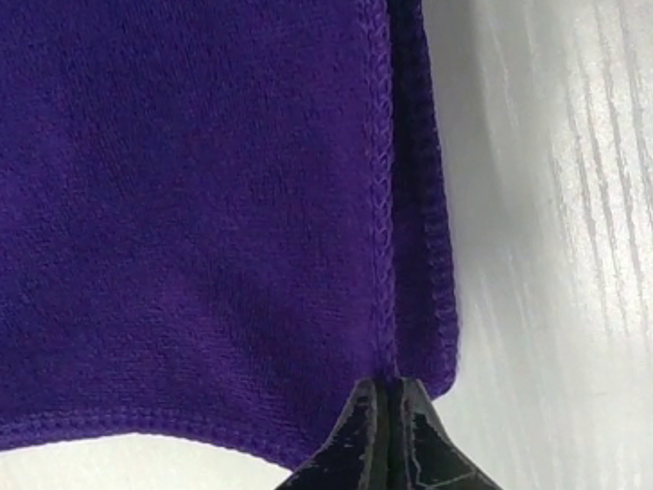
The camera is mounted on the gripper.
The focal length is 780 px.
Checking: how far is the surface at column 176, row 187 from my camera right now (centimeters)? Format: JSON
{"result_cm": 18.4}
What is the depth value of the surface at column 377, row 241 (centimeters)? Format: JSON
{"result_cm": 17.1}
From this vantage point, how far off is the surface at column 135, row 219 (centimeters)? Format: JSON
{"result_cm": 18.9}
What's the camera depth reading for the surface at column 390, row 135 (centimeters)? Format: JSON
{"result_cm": 16.6}
